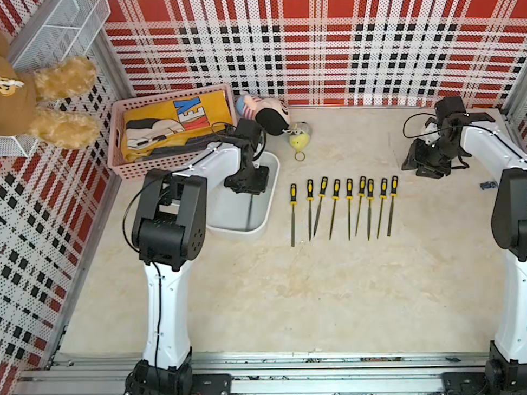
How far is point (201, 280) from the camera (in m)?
0.908
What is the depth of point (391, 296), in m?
0.872
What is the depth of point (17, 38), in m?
0.774
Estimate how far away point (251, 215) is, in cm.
100.1
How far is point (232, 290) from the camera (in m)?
0.884
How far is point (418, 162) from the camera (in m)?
0.926
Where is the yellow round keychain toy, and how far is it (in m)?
(299, 142), 1.107 m
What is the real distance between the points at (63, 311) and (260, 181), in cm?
53.4
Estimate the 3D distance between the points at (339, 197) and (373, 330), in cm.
33.6
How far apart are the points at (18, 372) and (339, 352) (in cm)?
63.1
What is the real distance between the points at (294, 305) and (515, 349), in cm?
42.6
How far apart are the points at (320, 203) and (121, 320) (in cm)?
51.6
